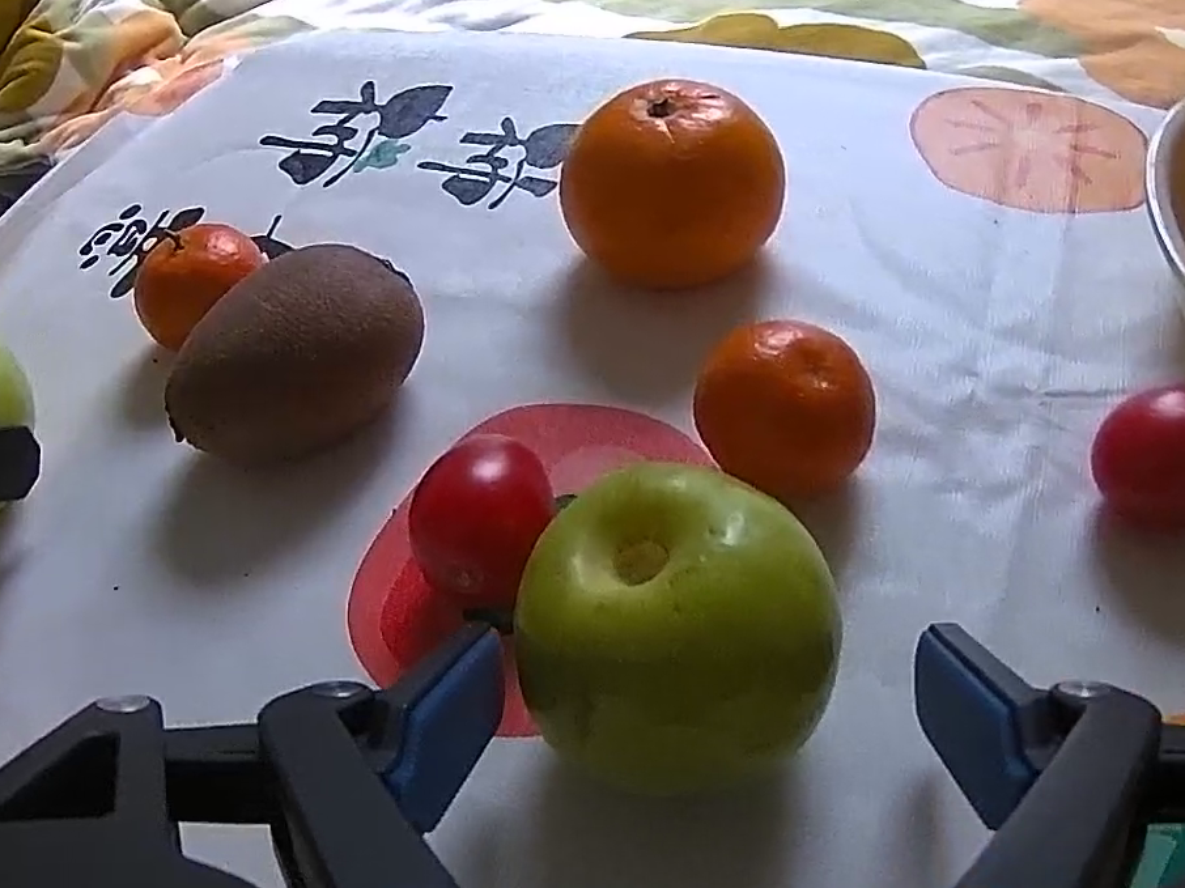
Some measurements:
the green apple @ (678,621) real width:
4.4 centimeters
